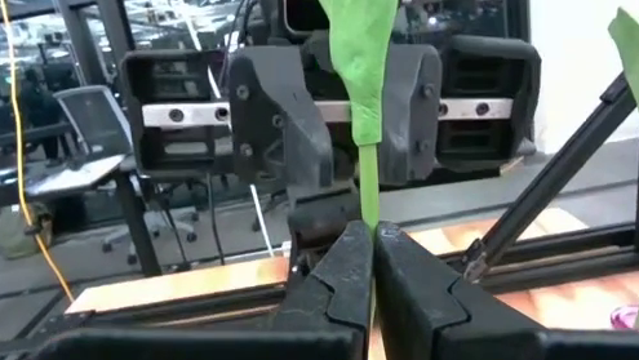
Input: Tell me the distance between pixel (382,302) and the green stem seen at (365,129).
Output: Somewhere around 1.7 inches.
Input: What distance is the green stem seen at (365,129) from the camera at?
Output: The camera is 4.2 inches from the green stem seen at (365,129).
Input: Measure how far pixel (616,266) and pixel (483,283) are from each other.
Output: Estimated: 6.0 inches.
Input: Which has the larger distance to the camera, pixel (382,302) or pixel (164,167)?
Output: Pixel (164,167) is further.
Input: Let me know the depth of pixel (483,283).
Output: Around 18.5 inches.
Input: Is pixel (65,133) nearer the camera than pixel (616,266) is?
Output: Nope
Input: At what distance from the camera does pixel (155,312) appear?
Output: Maybe 20.8 inches.
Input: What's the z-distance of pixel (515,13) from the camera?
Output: I'd estimate 125.2 inches.
